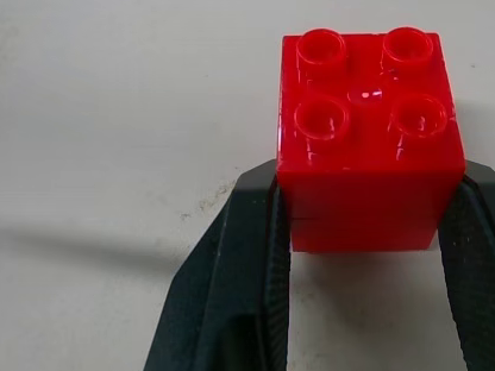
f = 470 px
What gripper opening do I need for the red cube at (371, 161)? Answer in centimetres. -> 3.0 centimetres
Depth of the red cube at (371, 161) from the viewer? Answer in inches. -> 2.9 inches
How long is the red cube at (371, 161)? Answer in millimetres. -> 42 millimetres
